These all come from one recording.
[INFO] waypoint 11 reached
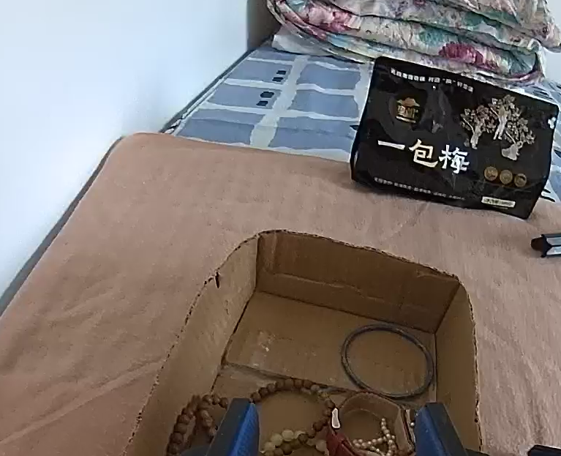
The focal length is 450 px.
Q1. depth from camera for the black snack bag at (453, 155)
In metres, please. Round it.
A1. 0.49 m

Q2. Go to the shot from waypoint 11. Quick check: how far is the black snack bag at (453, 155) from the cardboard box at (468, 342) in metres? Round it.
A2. 0.28 m

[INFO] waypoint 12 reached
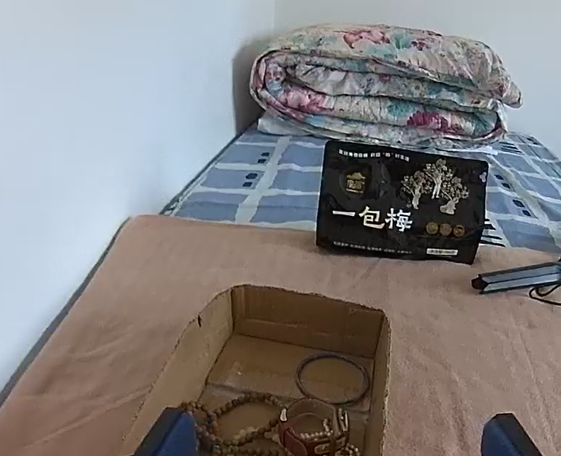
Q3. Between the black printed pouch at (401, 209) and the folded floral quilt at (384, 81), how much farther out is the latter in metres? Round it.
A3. 0.55 m

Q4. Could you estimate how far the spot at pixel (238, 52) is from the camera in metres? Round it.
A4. 1.19 m

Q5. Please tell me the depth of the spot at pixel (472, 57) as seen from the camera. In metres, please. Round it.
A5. 1.07 m

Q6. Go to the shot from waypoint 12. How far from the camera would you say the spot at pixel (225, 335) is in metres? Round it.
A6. 0.45 m

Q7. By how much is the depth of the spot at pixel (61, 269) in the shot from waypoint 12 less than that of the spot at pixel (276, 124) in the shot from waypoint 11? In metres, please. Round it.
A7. 0.17 m

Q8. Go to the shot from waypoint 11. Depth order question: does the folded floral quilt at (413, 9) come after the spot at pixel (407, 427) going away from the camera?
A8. Yes

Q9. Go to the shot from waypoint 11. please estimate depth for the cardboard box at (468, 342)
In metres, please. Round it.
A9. 0.27 m

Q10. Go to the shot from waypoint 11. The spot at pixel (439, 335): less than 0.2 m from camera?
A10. No

